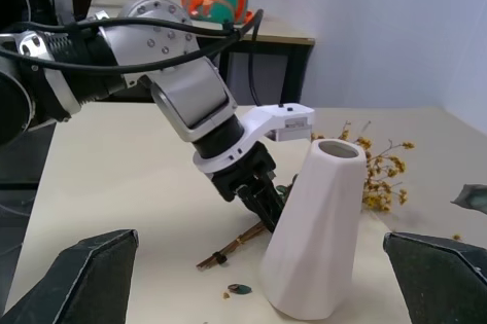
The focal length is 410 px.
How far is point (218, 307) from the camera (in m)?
0.35
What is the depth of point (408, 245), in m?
0.09
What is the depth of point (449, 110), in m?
0.84
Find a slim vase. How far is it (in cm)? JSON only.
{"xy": [318, 227], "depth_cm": 30.1}
